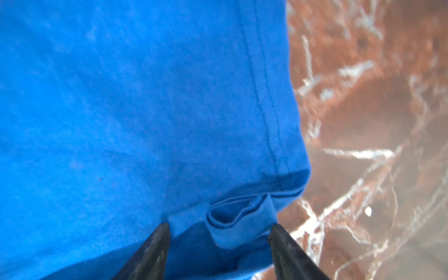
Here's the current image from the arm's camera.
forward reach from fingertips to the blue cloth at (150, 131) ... 1 centimetre
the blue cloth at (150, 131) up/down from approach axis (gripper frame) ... 0.056 m up
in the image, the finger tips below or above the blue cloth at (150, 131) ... Below
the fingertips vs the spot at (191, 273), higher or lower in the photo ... Higher
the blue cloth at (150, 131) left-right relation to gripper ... Left
